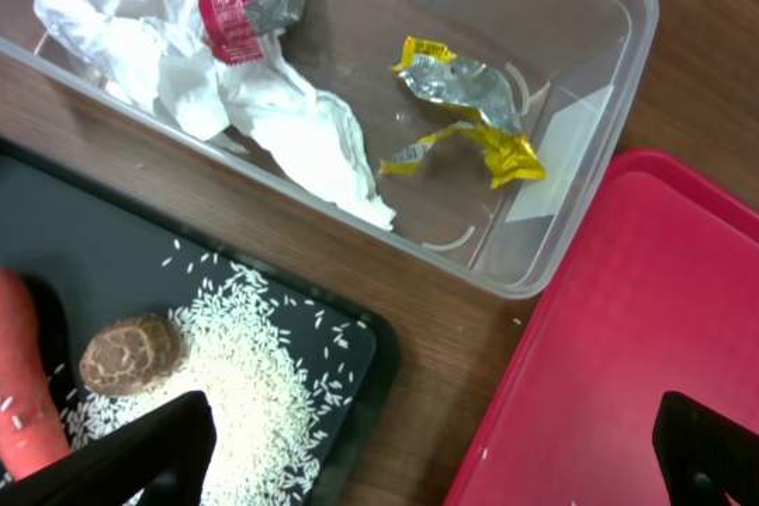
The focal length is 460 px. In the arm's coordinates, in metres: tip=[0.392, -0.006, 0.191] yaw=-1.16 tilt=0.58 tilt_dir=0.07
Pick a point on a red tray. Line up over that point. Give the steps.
Red tray: at (695, 307)
Where the gripper would land: (367, 334)
Gap right in the image ≈ 0.247 m
Gap up in the image ≈ 0.019 m
Image right, in the arm's axes = (cos(yaw), sin(yaw)) = (cos(-1.16), sin(-1.16)) = (0.399, -0.917)
Image up, in the arm's axes = (-sin(yaw), cos(yaw)) = (0.917, 0.399)
Move = gap right * image right + gap up * image up = 0.247 * (0.399, -0.917) + 0.019 * (0.917, 0.399) = (0.116, -0.219) m
Goal = tip + move = (0.392, -0.006) + (0.116, -0.219) = (0.508, -0.225) m
Distance to move = sqrt(0.116^2 + (-0.219)^2) = 0.248 m
Lined up before moving (within 0.02 m)? 0.248 >= 0.02, so no
